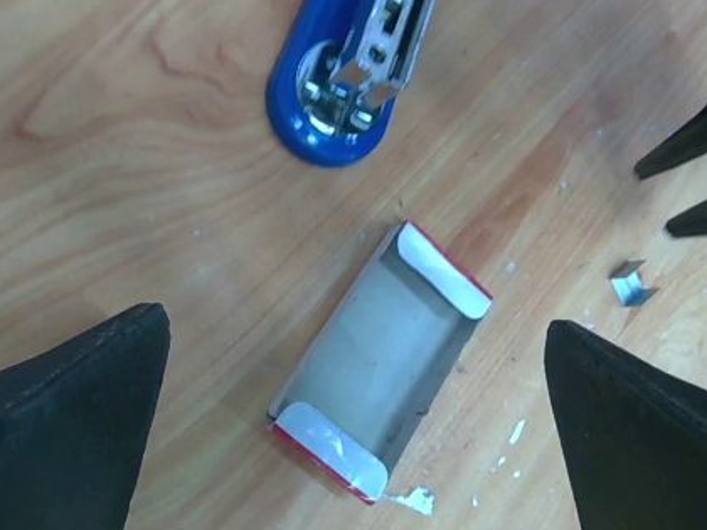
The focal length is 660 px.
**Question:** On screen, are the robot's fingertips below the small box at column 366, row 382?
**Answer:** no

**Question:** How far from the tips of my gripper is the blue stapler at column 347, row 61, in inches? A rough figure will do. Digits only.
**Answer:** 3

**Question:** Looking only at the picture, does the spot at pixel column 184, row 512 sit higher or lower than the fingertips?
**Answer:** lower

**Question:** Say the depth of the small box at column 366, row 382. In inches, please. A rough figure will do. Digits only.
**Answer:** 8

